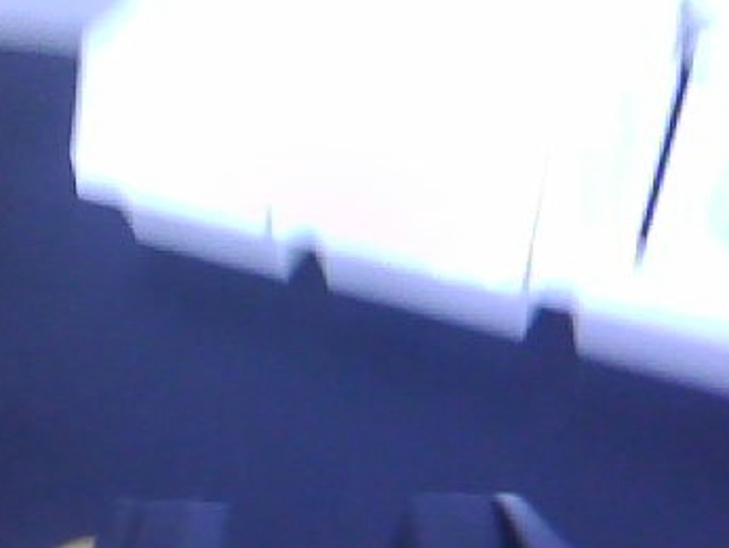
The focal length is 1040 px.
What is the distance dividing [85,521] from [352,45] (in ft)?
0.999

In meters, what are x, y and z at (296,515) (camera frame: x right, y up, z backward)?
(-0.033, -0.118, -0.503)

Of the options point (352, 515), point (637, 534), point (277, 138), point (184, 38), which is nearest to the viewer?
point (637, 534)

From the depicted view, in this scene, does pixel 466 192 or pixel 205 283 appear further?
pixel 205 283

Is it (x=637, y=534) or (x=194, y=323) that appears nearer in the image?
(x=637, y=534)

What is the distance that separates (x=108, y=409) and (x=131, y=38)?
0.799 feet

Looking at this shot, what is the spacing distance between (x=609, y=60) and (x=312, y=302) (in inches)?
8.49

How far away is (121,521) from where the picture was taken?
0.106 meters

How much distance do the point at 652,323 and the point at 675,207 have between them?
0.283 ft

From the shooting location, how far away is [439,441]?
0.523 meters

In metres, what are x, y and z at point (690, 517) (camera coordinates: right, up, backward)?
(0.142, -0.107, -0.465)

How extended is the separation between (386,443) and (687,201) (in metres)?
0.196

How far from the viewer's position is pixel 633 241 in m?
0.548

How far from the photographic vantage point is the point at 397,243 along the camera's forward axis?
0.546m

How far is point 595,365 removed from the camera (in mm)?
541

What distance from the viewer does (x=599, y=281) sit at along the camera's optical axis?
1.618 feet

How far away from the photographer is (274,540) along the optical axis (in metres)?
0.493

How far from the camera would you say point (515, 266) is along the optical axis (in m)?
0.512

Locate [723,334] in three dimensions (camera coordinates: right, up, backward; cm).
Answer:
(15.6, -2.6, -46.4)

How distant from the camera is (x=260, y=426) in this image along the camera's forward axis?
0.553m

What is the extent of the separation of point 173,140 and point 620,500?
35.0 centimetres

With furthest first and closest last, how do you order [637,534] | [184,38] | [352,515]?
1. [184,38]
2. [352,515]
3. [637,534]

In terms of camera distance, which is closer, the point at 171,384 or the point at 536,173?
the point at 536,173
